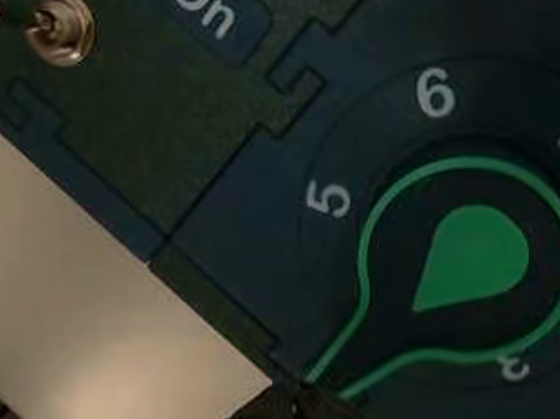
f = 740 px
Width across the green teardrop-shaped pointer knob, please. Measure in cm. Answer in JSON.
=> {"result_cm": 1.9}
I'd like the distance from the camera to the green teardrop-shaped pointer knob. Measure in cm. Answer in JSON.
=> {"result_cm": 14.2}
